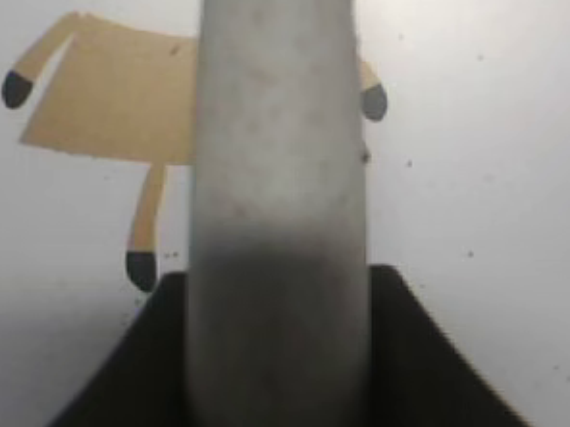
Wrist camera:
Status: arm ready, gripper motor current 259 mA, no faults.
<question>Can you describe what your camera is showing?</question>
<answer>A blurry grey bar rises through the middle of the view, partly hiding a flat tan figure with dark tips on a pale, speckled surface, with a dark shape at the bottom.</answer>
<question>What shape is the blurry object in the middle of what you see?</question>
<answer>Long, straight and upright, like a bar</answer>
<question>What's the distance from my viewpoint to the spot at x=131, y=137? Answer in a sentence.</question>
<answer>That's 0.168 meters.</answer>
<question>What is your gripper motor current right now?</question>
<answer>259 mA</answer>
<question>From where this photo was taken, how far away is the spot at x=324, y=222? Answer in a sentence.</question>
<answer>It's about 0.091 meters away.</answer>
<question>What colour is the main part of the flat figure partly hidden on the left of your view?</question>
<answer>Tan</answer>
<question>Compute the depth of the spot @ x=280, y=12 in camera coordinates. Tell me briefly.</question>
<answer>Close to 0.090 meters.</answer>
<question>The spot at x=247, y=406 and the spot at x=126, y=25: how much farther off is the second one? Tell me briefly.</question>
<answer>0.077 meters farther.</answer>
